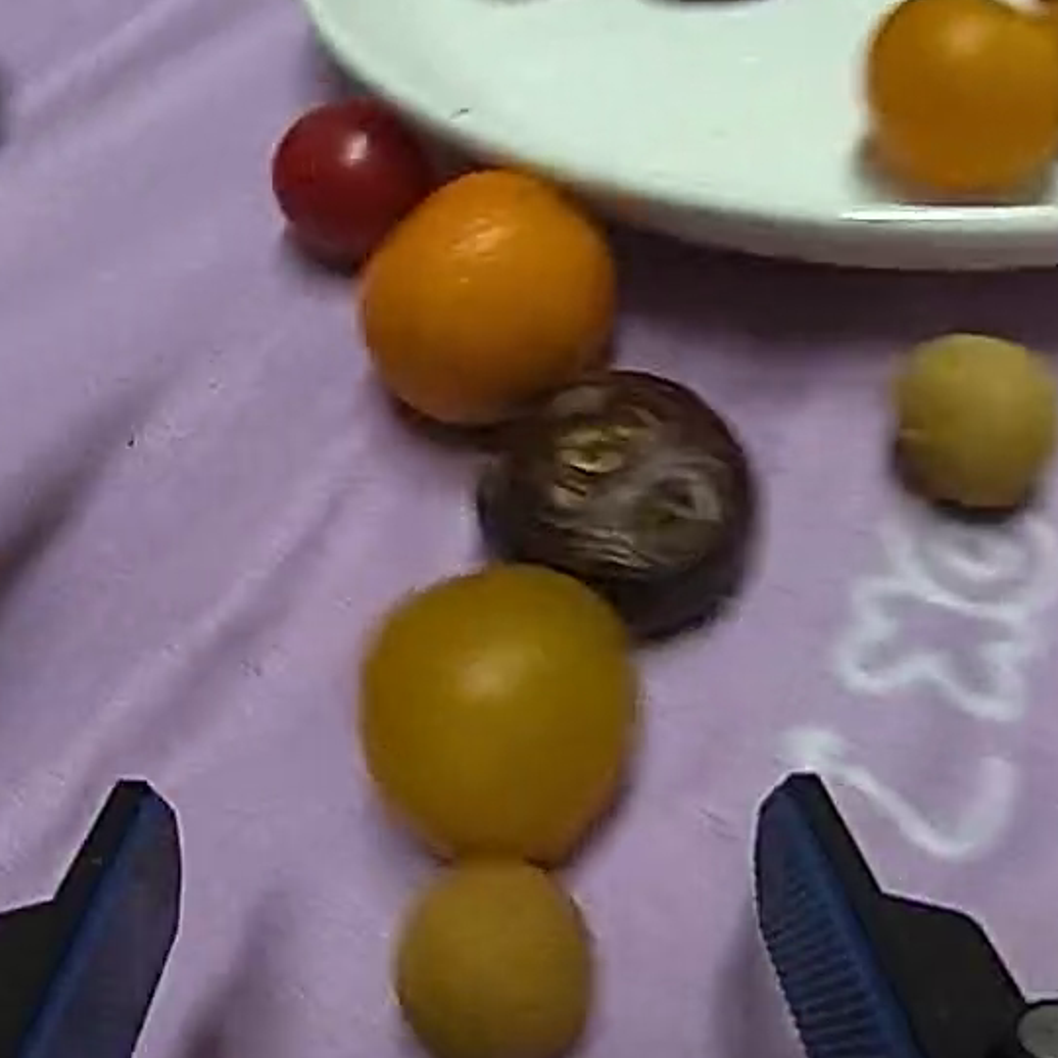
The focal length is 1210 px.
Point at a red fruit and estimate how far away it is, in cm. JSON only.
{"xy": [351, 179], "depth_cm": 21.2}
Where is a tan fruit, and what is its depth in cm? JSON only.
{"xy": [976, 422], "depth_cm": 15.8}
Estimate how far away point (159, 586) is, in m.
0.19
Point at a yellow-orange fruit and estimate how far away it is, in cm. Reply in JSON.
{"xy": [496, 708], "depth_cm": 13.5}
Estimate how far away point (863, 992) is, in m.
0.09
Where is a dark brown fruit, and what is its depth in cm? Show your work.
Pixel: (622, 496)
Endpoints: (510, 425), (747, 564)
Apparent size = sqrt((747 - 510)**2 + (564 - 425)**2) = 275 px
Actual size ~ 3.9 cm
Depth = focal length * actual size / apparent size = 1210 * 3.9 / 275 = 17.2 cm
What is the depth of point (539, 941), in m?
0.13
